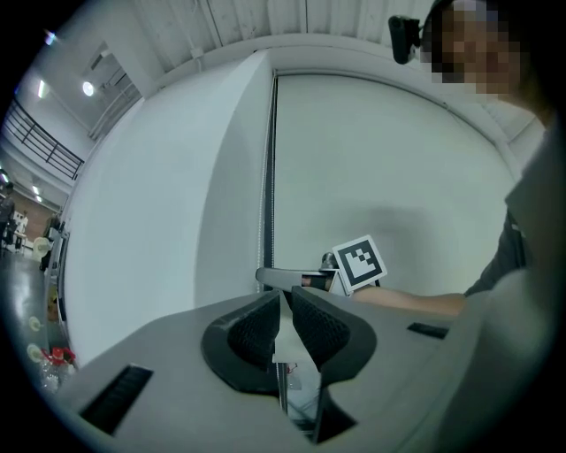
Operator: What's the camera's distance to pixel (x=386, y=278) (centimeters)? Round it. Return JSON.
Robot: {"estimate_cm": 26}
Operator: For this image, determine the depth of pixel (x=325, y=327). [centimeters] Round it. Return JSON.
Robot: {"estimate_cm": 6}
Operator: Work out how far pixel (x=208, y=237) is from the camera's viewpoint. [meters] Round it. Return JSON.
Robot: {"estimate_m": 0.14}
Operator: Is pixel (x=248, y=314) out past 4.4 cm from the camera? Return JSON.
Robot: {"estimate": true}
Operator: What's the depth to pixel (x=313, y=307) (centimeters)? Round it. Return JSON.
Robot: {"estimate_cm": 8}
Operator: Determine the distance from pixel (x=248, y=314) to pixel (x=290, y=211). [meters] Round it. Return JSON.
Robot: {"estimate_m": 0.28}
